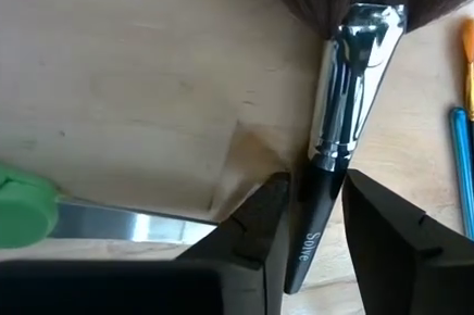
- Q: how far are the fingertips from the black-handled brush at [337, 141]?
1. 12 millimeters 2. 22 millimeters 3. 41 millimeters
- 2
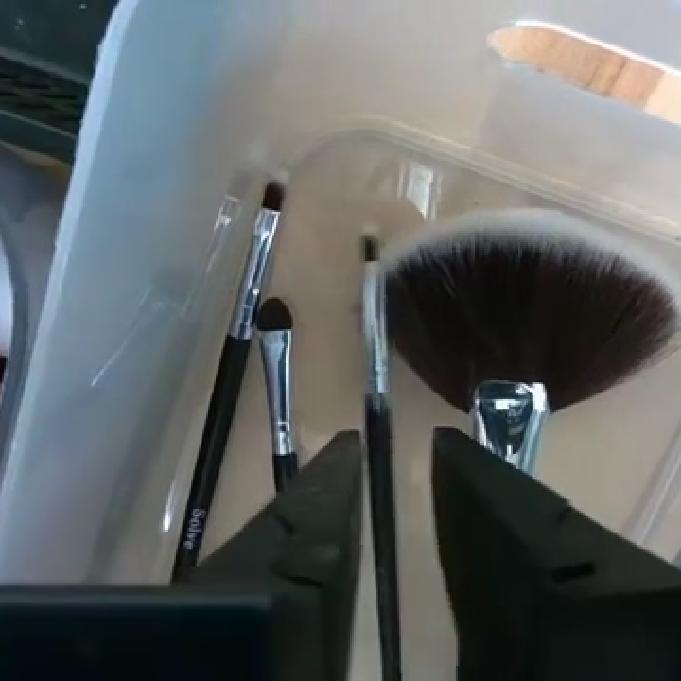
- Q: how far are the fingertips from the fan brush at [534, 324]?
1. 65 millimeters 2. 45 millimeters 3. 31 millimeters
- 2
